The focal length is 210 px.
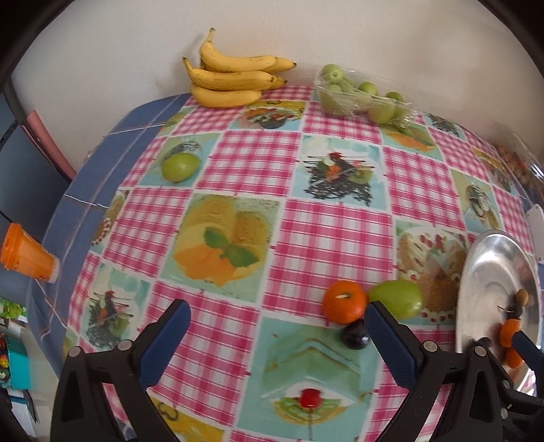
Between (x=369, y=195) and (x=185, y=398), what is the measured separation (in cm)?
29.2

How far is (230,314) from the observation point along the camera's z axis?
179 mm

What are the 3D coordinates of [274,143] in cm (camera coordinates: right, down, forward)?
(-0.2, -13.5, 27.1)

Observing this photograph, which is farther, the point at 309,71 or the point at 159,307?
the point at 309,71

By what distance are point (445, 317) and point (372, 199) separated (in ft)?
0.516

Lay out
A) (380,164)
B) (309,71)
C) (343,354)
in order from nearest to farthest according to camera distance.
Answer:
(343,354) → (380,164) → (309,71)

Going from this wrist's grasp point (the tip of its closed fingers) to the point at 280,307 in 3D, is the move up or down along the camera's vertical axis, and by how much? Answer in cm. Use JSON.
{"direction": "down", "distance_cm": 2.6}

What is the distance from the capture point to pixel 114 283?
0.659ft

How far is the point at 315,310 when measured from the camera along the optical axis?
0.174m

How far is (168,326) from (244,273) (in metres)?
0.117

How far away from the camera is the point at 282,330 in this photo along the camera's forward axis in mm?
169

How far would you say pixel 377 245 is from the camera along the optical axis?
0.195 m

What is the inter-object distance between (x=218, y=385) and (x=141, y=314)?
11.2 centimetres

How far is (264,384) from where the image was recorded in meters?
0.148

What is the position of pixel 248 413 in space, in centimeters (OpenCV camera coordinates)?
(-2.4, 15.2, 13.5)

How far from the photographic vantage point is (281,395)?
142 mm

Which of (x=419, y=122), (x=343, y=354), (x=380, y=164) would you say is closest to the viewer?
(x=343, y=354)

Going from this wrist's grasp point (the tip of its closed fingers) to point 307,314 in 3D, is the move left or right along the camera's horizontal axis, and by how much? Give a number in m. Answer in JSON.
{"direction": "right", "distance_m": 0.028}

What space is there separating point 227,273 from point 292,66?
406 mm

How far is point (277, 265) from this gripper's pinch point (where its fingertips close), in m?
0.067

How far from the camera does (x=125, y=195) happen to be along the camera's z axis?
0.867 ft

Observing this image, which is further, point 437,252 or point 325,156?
point 325,156

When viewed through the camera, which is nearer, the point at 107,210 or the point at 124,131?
the point at 107,210

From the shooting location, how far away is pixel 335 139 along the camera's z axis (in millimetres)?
265

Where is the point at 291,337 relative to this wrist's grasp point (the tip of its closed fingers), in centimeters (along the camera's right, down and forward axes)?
(1.3, 4.9, 3.5)

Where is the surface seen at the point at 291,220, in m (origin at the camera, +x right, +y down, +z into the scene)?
(0.016, -0.020, 0.216)

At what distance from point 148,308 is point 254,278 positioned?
12.3cm
